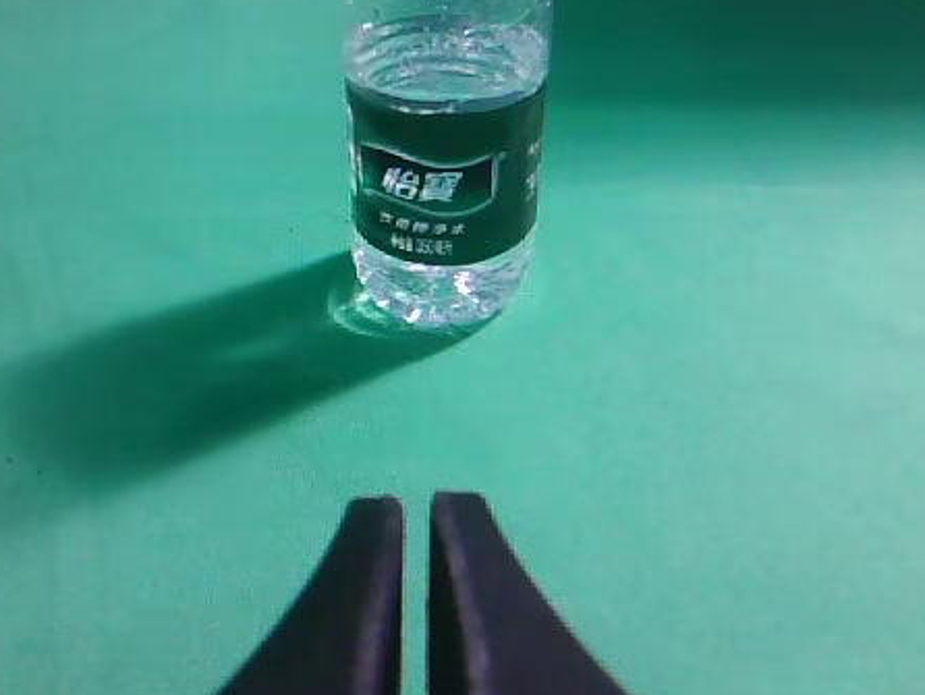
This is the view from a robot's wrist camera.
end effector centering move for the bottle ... 8mm right, 38mm up
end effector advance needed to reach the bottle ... 177mm
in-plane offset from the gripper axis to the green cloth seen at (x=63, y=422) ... 105mm left, 70mm down
